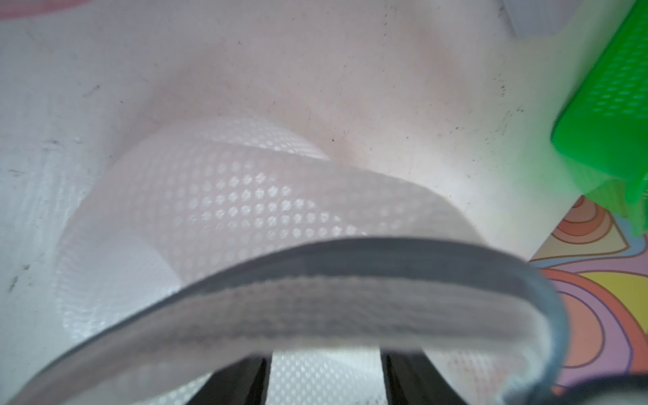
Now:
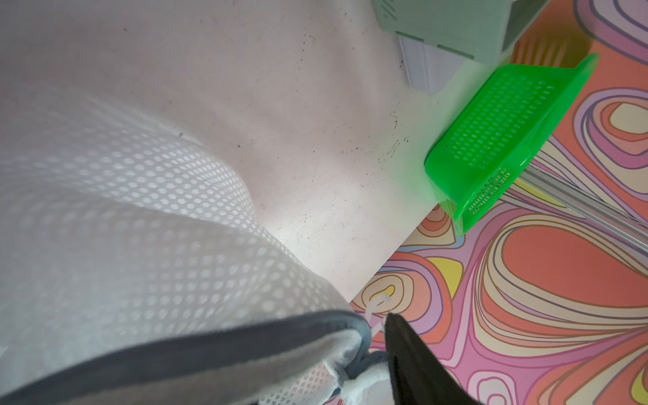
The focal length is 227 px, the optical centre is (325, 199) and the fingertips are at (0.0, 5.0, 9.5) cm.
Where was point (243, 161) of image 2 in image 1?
[338, 156]
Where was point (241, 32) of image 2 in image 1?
[326, 19]
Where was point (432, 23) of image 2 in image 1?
out of view
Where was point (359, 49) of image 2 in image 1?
[446, 6]
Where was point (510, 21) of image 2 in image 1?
out of view
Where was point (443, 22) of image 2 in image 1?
out of view
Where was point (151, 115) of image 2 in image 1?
[262, 117]
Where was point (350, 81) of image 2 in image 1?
[439, 47]
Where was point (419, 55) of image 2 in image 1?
out of view
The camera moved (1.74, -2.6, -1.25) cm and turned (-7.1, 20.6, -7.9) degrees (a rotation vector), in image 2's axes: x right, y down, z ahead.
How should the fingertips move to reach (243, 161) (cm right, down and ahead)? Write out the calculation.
In image 1: (338, 156)
Lens distortion: small
Without the rotation = (338, 156) rotated by (7.1, -20.6, 7.9) degrees = (262, 120)
Disparity in y = 120 - 161 = -41 px
Pixels from centre = 120 - 199 = -79 px
Depth = (focal length * move down - pixels from centre * move ahead) / disparity = (227 * (-2.6) - (-79) * (-1.25)) / (-41) = (-590.2 - 98.75) / (-41) = -688.95 / (-41) = 16.8 cm
Right of the camera ~ -6.0 cm
Down from the camera ~ -2.6 cm
From the fingertips = (right, down, depth) - fingertips = (-6.0, -2.6, 16.8) - (0.0, 5.0, 9.5) = (-6.0, -7.6, 7.3) cm
Would the fingertips close on that exact spot? no
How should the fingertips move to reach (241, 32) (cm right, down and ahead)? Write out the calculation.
In image 1: (326, 19)
Lens distortion: small
Without the rotation = (326, 19) rotated by (7.1, -20.6, 7.9) degrees = (268, -47)
Disparity in y = -47 - 32 = -79 px
Pixels from centre = -47 - 199 = -246 px
Depth = (focal length * move down - pixels from centre * move ahead) / disparity = (227 * (-2.6) - (-246) * (-1.25)) / (-79) = (-590.2 - 307.5) / (-79) = -897.7 / (-79) = 11.4 cm
Right of the camera ~ -4.2 cm
Down from the camera ~ -7.9 cm
From the fingertips = (right, down, depth) - fingertips = (-4.2, -7.9, 11.4) - (0.0, 5.0, 9.5) = (-4.2, -12.9, 1.9) cm
Would the fingertips close on that exact spot? no
